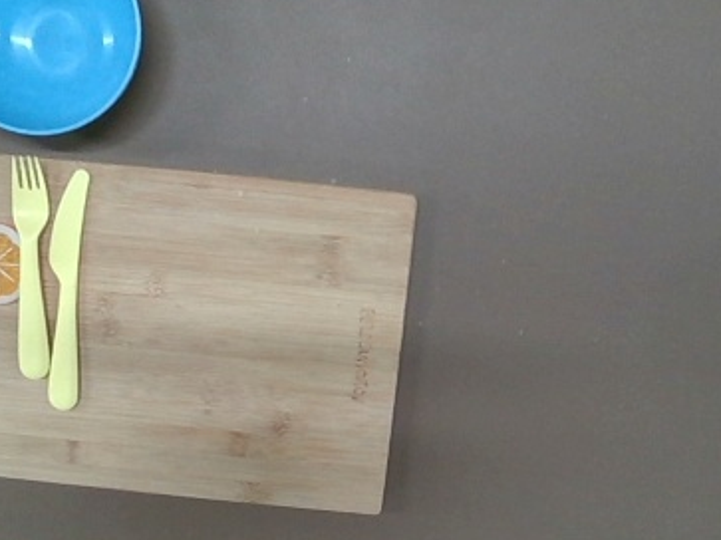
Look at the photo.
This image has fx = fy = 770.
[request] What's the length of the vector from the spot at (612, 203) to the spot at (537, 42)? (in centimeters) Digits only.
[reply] 12.6
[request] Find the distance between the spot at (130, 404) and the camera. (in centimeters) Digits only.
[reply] 55.1
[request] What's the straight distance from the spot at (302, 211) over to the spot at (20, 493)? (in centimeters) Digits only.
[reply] 30.4
